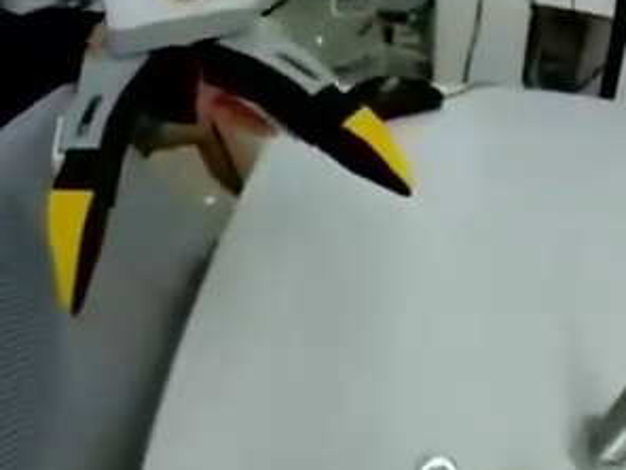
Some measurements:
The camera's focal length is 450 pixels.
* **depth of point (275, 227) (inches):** 13.2
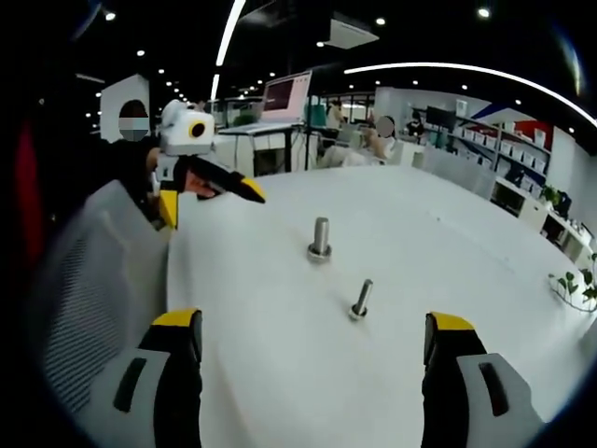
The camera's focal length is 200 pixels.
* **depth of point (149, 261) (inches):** 9.4
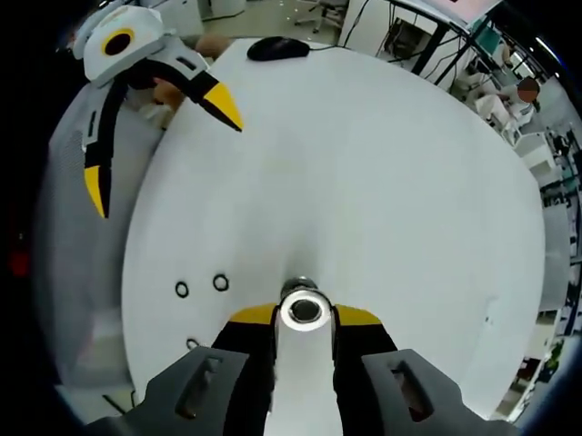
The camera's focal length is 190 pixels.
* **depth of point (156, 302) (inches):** 6.7
